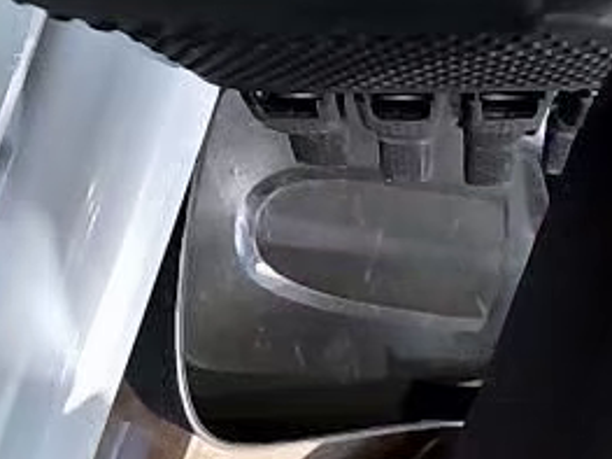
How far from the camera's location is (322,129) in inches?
5.30

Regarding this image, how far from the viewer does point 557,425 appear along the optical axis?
0.077 meters

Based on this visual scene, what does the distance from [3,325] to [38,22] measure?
80 mm

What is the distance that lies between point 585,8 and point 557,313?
3.3cm

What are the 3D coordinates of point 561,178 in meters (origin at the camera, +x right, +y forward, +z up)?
(0.027, 0.072, 0.006)

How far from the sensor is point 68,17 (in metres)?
0.085

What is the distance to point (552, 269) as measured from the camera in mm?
76

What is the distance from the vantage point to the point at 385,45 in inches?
2.99

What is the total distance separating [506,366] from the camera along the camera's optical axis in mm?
84

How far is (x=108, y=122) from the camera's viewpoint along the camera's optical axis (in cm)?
19.6

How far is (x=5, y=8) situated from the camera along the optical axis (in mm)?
207

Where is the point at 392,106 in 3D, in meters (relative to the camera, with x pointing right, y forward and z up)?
(0.014, 0.113, 0.020)

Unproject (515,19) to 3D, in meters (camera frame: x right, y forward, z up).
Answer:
(0.019, 0.063, 0.019)

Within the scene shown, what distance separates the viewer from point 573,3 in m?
0.059

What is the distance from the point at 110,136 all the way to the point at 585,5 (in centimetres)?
15.5
